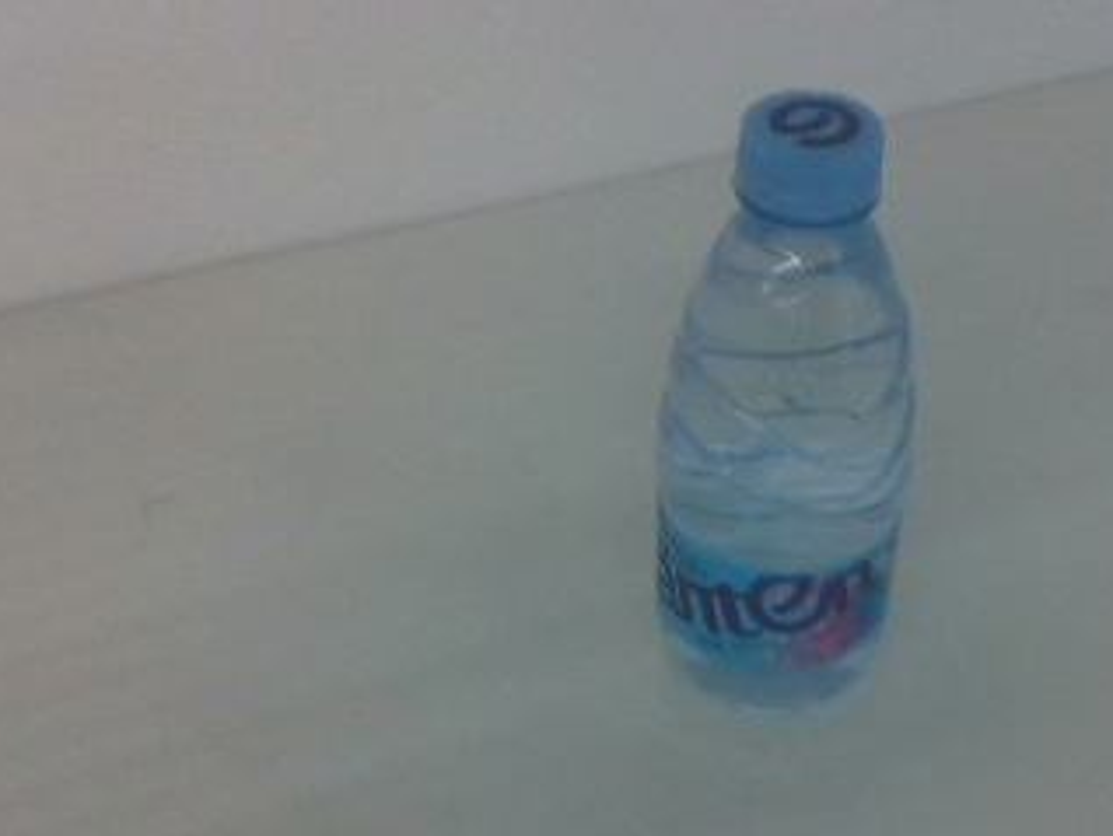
Could a parallel gripper set to 9.2 cm close around the bottle? Reply YES or NO.

YES

